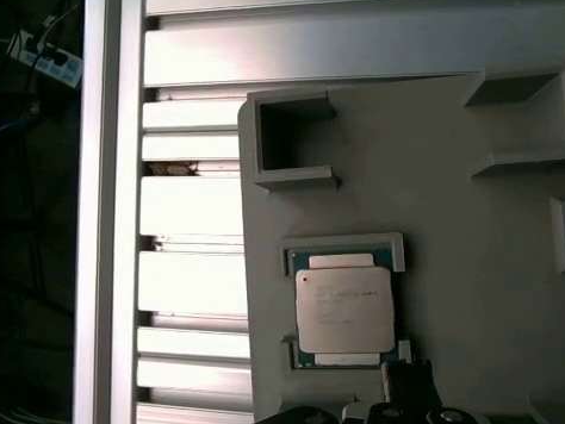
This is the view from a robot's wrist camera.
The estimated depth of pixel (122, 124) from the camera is 0.255 metres.
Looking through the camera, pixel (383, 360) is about 0.212 metres away.
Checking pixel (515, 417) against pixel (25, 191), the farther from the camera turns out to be pixel (25, 191).
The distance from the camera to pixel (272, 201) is 0.230 metres.
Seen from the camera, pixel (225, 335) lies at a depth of 0.238 metres.
